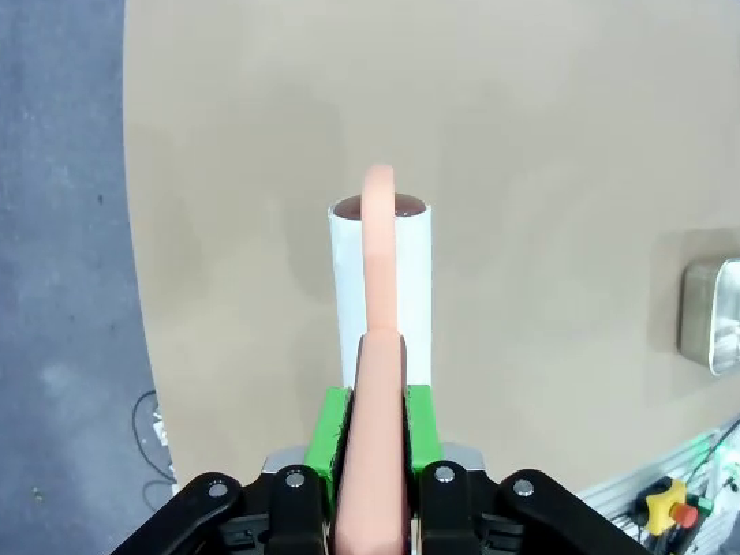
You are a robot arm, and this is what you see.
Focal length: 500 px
From the lens, the pan near (x=732, y=311) is about 51.6 cm away.
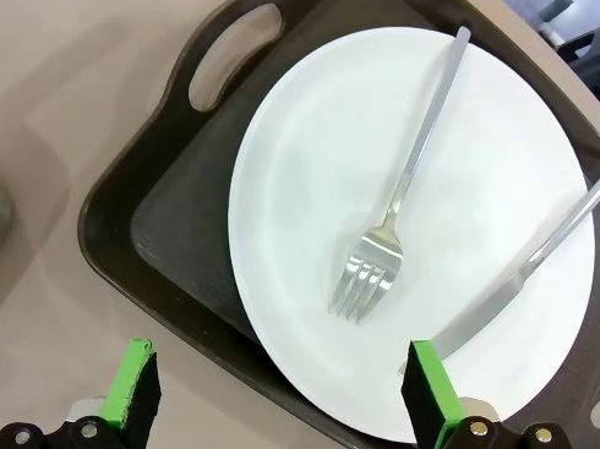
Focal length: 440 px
From the lens, the spot at (x=165, y=92) is about 21.9 cm away.
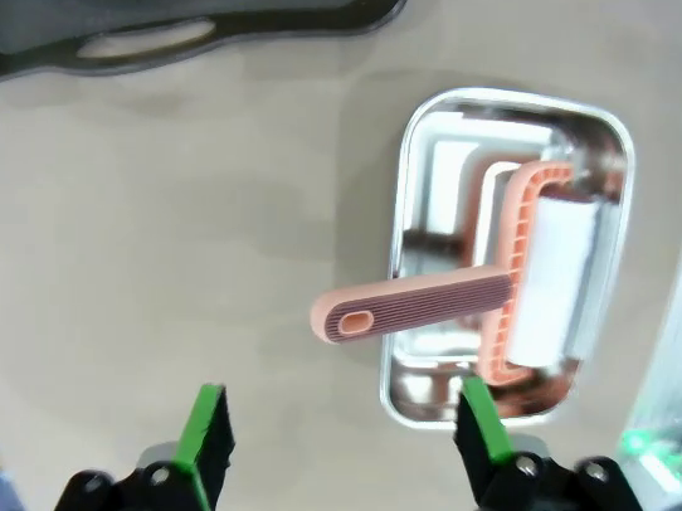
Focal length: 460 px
From the lens, the spot at (x=35, y=3) is about 21.3 cm away.
